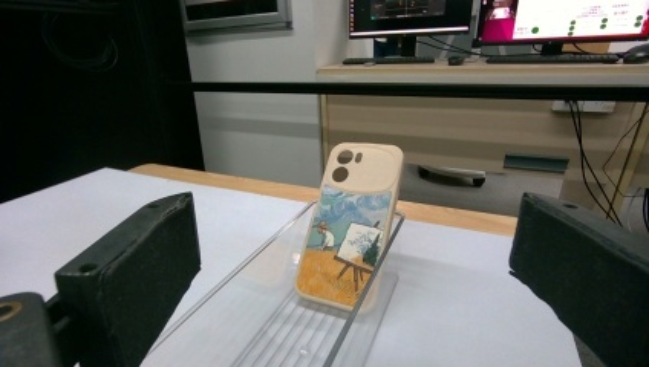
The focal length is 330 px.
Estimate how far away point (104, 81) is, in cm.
145.8
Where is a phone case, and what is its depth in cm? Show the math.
Position in the image: (348, 233)
Opposite edges: (328, 303), (374, 144)
Span in the image = √((374 − 328)² + (303 − 144)²) = 166 px
Real span ≈ 16.5 cm
Distance from the camera = focal length × real span ÷ span in the image = 330 × 16.5 ÷ 166 = 32.8 cm
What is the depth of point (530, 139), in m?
1.275
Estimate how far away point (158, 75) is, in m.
1.539
